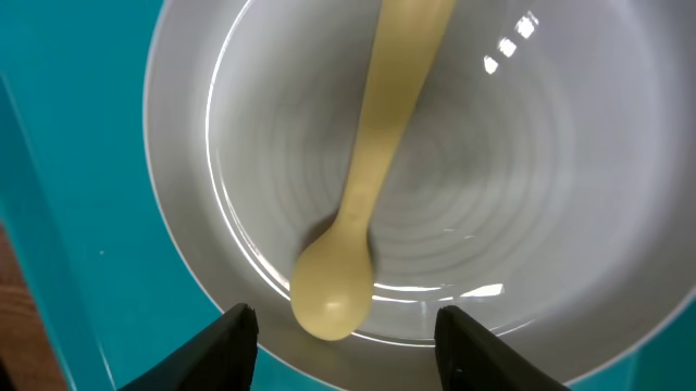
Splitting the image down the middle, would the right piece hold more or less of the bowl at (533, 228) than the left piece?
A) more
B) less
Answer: A)
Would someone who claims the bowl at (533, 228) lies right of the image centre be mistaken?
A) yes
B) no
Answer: B)
